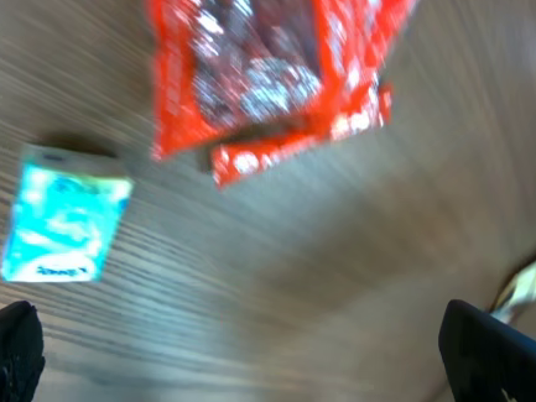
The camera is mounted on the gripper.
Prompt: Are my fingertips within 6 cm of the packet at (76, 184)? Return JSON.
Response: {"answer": false}

